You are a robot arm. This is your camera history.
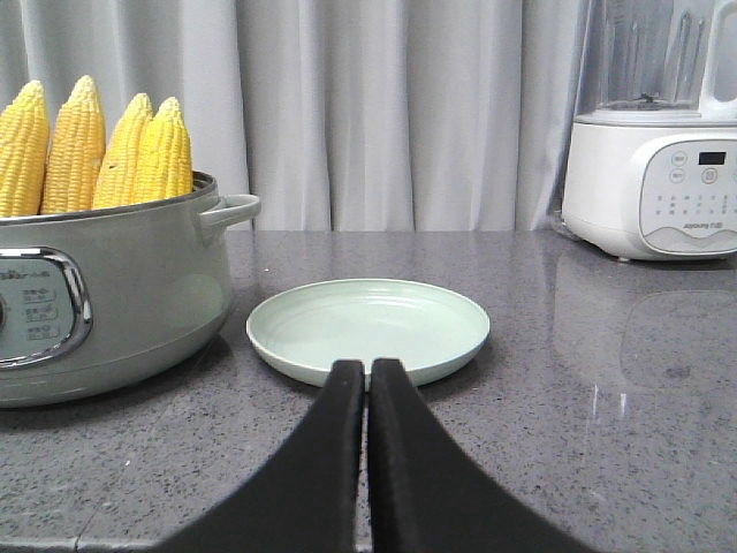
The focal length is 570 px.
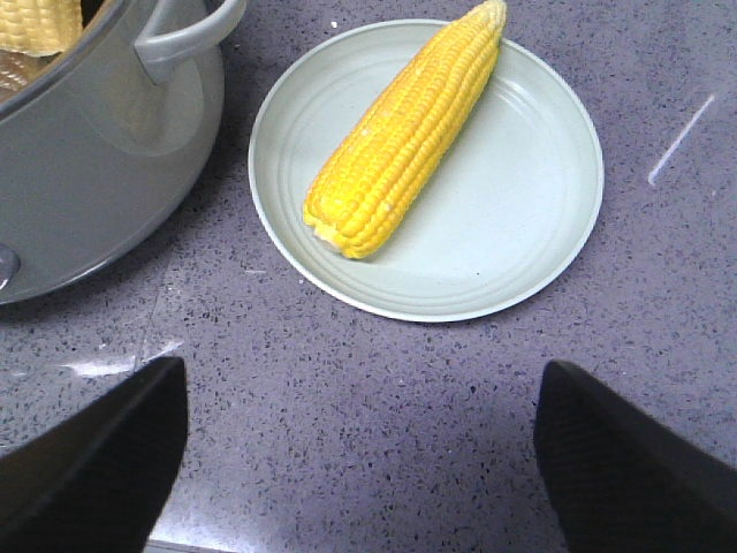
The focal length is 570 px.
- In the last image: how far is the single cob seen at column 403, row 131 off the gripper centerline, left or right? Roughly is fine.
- 2 cm right
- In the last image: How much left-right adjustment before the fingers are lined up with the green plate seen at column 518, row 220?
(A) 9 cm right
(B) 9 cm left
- A
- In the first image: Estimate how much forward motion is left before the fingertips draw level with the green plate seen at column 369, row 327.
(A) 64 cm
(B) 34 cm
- B
